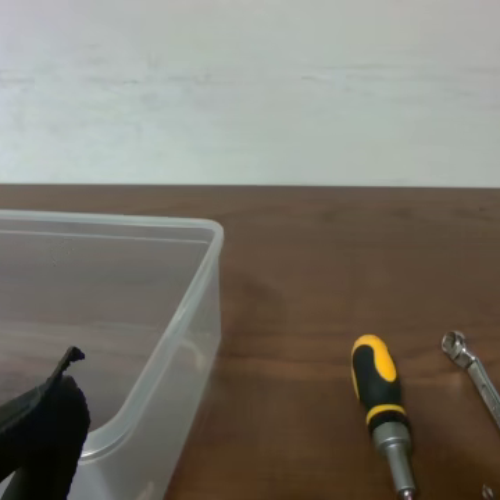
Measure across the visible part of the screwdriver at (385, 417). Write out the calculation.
Actual size ~ 2.3 cm
Edges: (367, 423), (404, 411)
Apparent size = sqrt((404 - 367)**2 + (423 - 411)**2) = 39 px
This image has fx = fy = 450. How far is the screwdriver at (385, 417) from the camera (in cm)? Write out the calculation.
Depth = focal length * actual size / apparent size = 450 * 2.3 / 39 = 26.5 cm
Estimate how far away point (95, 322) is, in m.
0.351
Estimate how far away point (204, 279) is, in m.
0.253
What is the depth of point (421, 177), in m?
0.603
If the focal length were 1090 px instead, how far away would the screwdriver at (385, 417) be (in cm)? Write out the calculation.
Depth = focal length * actual size / apparent size = 1090 * 2.3 / 39 = 64.3 cm
